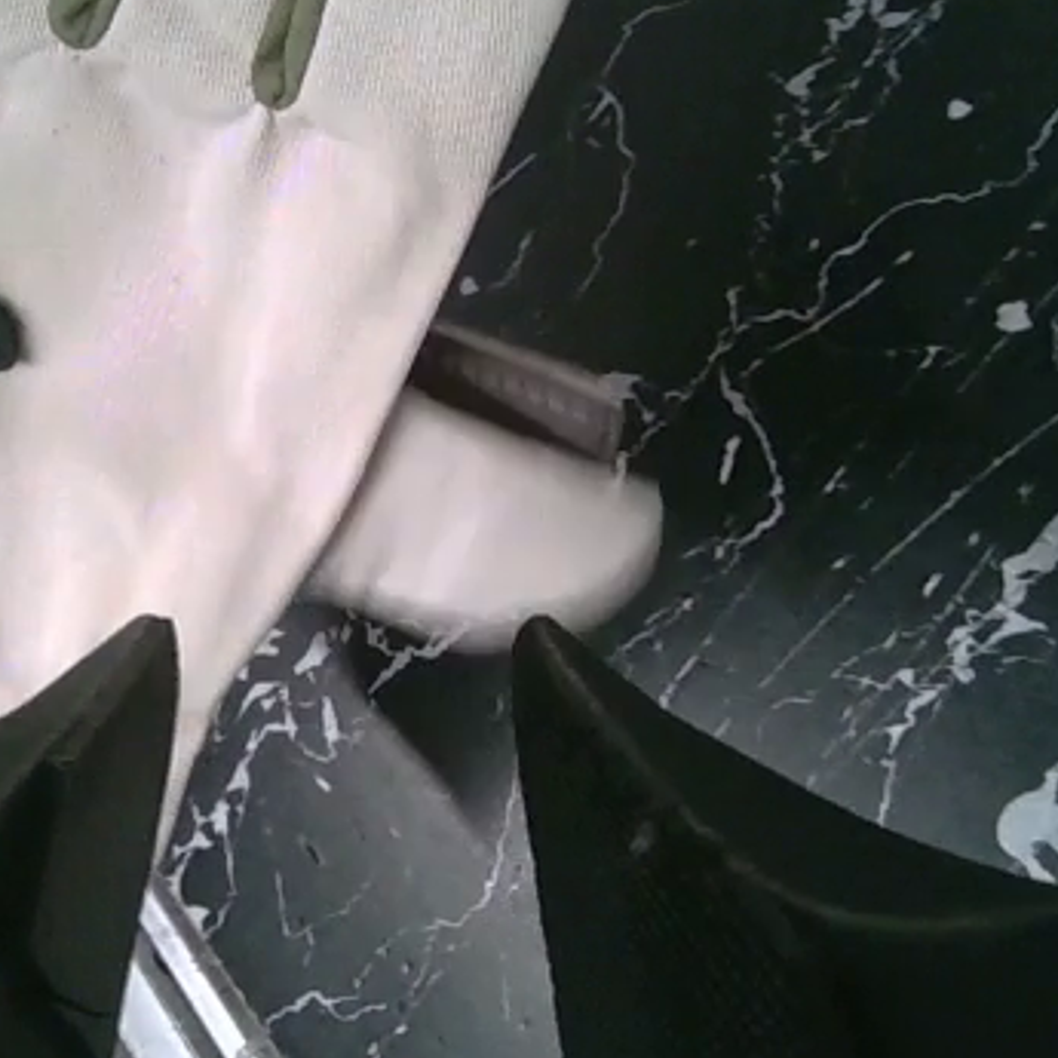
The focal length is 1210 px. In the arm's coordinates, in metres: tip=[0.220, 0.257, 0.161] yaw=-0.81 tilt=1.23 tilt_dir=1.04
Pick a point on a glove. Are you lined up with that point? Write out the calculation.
Glove: at (151, 26)
Going straight down, the gripper lands at: (767, 719)
Gap right in the picture ≈ -0.031 m
Gap up in the picture ≈ 0.098 m
Picture right, in the arm's axes = (cos(yaw), sin(yaw)) = (cos(-0.81), sin(-0.81)) = (0.689, -0.724)
Picture up, in the arm's axes = (-sin(yaw), cos(yaw)) = (0.724, 0.689)
Move = gap right × picture right + gap up × picture up = -0.031 × (0.689, -0.724) + 0.098 × (0.724, 0.689) = (0.050, 0.090) m
Goal = tip + move = (0.220, 0.257) + (0.050, 0.090) = (0.270, 0.347) m
Distance to move = √(0.050² + 0.090²) = 0.103 m
Lined up (within 0.02 m)? 0.103 ≥ 0.02, so no
